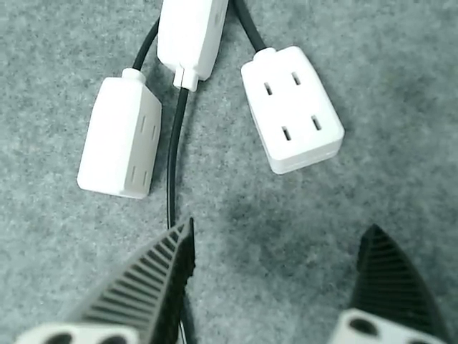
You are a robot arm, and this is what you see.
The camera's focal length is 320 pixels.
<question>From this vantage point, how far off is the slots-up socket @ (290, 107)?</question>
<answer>around 5 inches</answer>
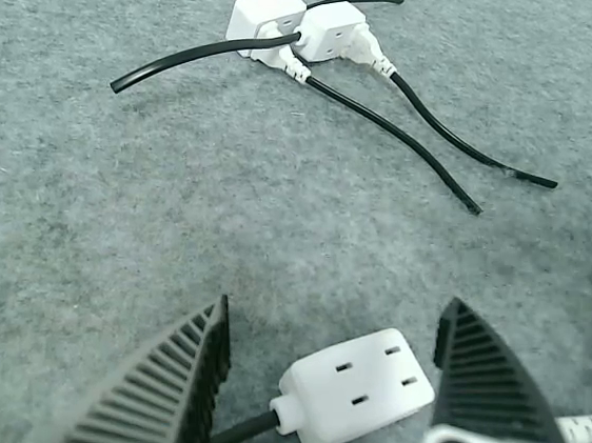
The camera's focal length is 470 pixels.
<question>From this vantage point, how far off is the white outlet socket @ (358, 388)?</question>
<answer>around 7 inches</answer>
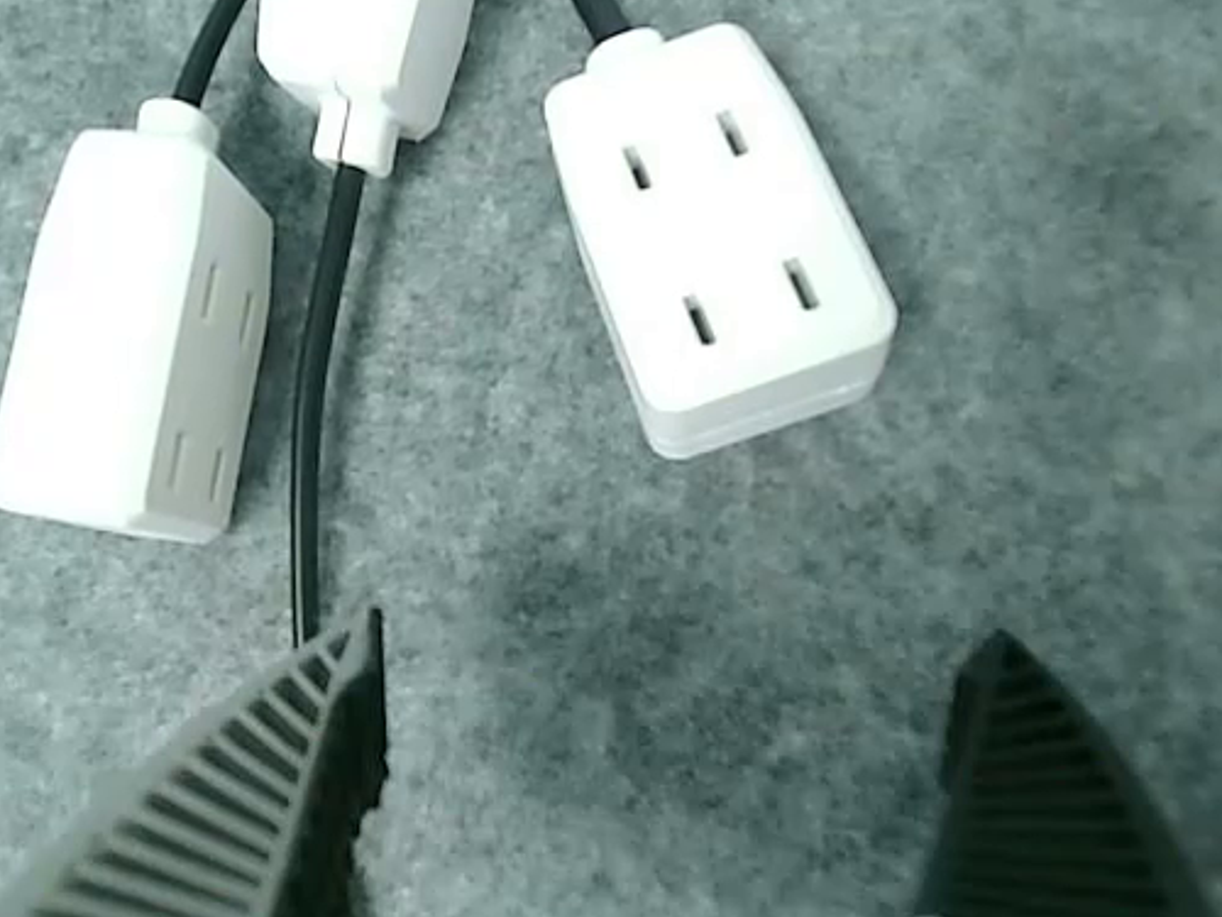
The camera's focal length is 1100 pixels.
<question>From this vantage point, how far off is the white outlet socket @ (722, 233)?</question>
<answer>around 5 inches</answer>
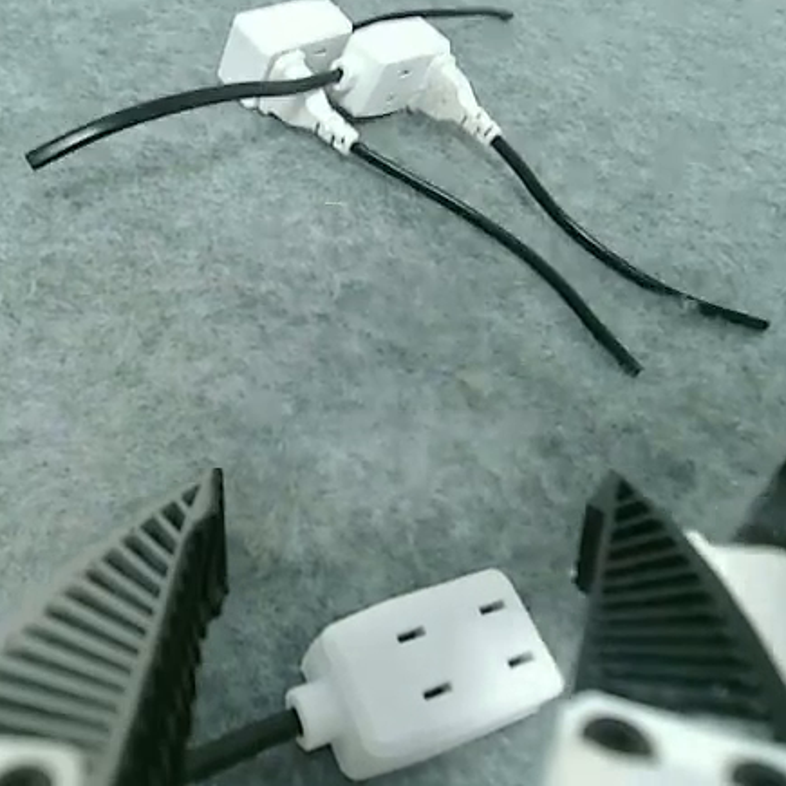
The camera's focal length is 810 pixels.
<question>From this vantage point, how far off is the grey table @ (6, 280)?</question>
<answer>around 9 inches</answer>
